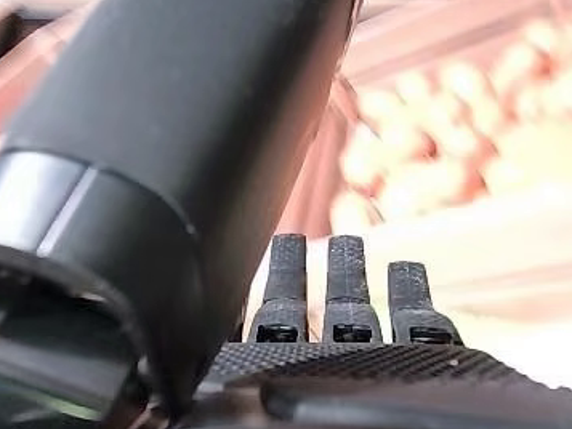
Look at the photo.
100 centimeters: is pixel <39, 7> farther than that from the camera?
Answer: No
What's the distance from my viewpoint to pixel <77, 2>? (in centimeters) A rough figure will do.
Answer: 58
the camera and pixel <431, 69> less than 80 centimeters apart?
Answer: Yes
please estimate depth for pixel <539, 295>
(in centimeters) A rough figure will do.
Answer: 31
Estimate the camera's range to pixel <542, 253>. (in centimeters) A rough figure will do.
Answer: 29
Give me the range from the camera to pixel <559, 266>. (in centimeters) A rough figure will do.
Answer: 29
